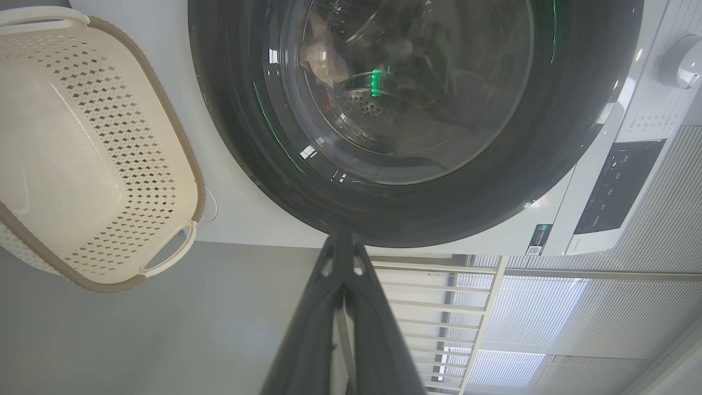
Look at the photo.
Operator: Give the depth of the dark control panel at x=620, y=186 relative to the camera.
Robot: ~34.7 cm
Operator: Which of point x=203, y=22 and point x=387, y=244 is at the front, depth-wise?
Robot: Point x=203, y=22
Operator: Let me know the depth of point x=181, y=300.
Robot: ~56.0 cm
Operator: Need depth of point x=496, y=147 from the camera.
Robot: ~33.0 cm
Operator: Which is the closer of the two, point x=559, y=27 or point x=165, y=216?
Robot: Point x=559, y=27
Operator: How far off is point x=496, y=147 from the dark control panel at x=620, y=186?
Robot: ~18.9 cm
